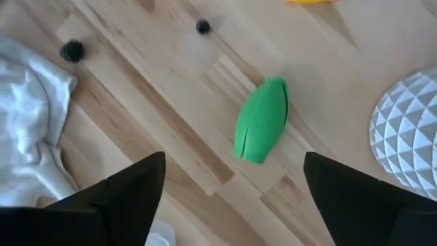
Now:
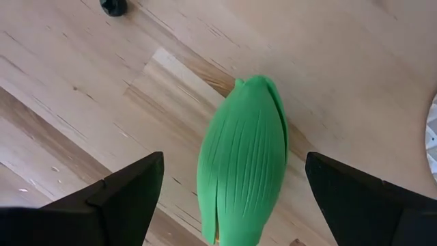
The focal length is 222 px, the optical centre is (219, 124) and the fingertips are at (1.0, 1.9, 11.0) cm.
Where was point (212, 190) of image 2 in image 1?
[244, 128]
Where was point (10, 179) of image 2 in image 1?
[131, 121]
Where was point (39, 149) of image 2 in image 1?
[147, 103]
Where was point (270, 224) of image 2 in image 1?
[270, 163]
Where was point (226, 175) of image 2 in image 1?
[253, 123]
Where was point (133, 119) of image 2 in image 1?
[202, 92]
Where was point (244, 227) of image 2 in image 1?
[257, 149]
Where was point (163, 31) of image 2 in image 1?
[226, 45]
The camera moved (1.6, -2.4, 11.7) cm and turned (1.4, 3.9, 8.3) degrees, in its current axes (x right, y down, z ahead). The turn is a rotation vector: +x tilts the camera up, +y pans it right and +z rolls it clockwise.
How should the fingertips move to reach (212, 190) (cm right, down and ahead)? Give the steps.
In image 1: (244, 128)
Lens distortion: small
Without the rotation = (244, 128) rotated by (-1.4, -3.9, -8.3) degrees = (230, 131)
Shift in y = 131 - 190 = -59 px
Pixels from centre = 131 - 124 = 7 px
Depth = (focal length * move down - pixels from centre * move ahead) / shift = (222 * (-2.4) - 7 * 11.7) / (-59) = (-532.8 - 81.9) / (-59) = -614.7 / (-59) = 10.4 cm
Right of the camera = (x - centre x) * depth / focal length = (212 - 219) * 10.4 / 222 = -0.3 cm
Down from the camera = (y - centre y) * depth / focal length = (190 - 124) * 10.4 / 222 = 3.1 cm
From the fingertips = (right, down, depth) - fingertips = (-0.3, 3.1, 10.4) - (1.0, 1.9, 11.0) = (-1.3, 1.2, -0.6) cm
Would closing now pinch that exact spot? yes
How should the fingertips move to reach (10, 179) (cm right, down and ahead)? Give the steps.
In image 1: (131, 121)
Lens distortion: small
Without the rotation = (131, 121) rotated by (-1.4, -3.9, -8.3) degrees = (114, 141)
Shift in x = 114 - 10 = 104 px
Pixels from centre = 114 - 219 = -105 px
Depth = (focal length * move right - pixels from centre * move ahead) / shift = (222 * 1.6 - (-105) * 11.7) / 104 = (355.2 - (-1228.5)) / 104 = 1583.7 / 104 = 15.2 cm
Right of the camera ~ -14.5 cm
Down from the camera ~ 3.8 cm
From the fingertips = (right, down, depth) - fingertips = (-14.5, 3.8, 15.2) - (1.0, 1.9, 11.0) = (-15.5, 1.9, 4.2) cm
Would closing now pinch that exact spot? no
